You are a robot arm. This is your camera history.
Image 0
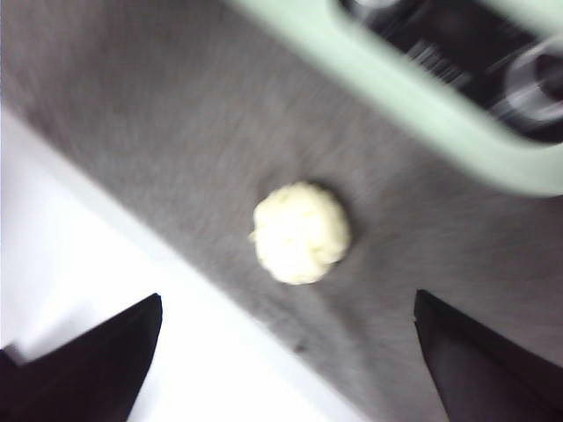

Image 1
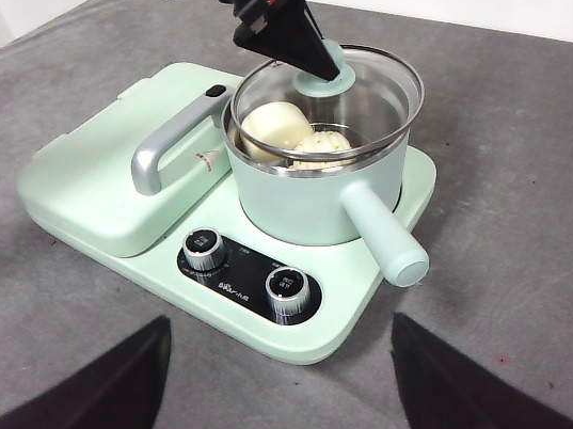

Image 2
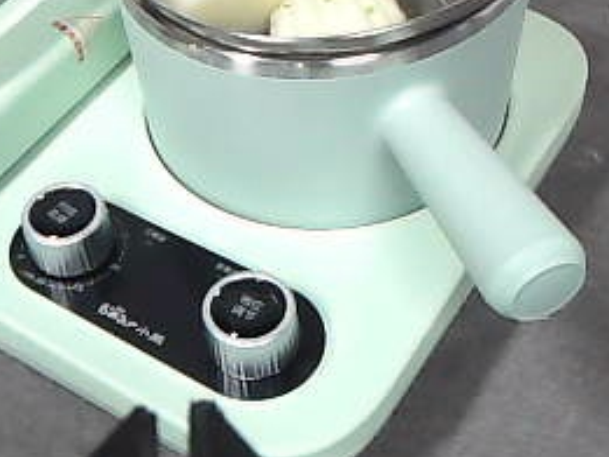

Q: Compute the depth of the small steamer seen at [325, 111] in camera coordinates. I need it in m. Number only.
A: 0.360
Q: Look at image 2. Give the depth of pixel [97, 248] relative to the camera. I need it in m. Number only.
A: 0.390
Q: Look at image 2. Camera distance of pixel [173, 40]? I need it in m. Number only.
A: 0.358
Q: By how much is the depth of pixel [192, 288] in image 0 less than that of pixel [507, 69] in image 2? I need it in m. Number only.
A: 0.151
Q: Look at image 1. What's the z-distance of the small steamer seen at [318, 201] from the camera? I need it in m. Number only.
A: 0.369
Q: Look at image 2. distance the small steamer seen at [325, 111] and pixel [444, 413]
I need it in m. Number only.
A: 0.134
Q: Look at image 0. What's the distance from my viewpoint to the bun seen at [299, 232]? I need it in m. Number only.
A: 0.209
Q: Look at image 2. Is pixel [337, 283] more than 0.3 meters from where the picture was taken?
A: yes
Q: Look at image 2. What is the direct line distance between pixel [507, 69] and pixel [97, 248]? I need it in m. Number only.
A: 0.167
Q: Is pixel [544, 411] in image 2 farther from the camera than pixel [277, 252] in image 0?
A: yes
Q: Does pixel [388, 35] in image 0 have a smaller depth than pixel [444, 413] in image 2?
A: yes
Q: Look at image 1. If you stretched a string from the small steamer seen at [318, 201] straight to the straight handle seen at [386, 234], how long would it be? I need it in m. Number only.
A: 0.065
